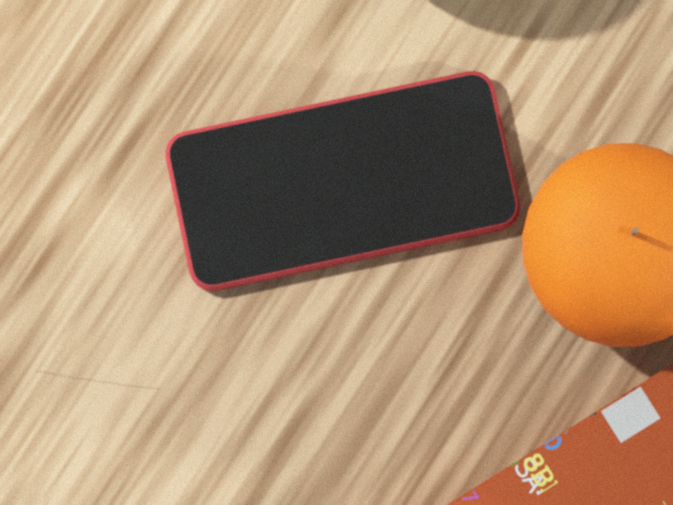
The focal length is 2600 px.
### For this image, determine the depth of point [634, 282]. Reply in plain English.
Relative to the camera, point [634, 282] sits at a depth of 102.4 cm.

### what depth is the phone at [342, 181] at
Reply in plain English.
The depth of the phone at [342, 181] is 109.6 cm.

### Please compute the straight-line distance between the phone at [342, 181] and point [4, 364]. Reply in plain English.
The segment joining the phone at [342, 181] and point [4, 364] has a length of 16.2 cm.

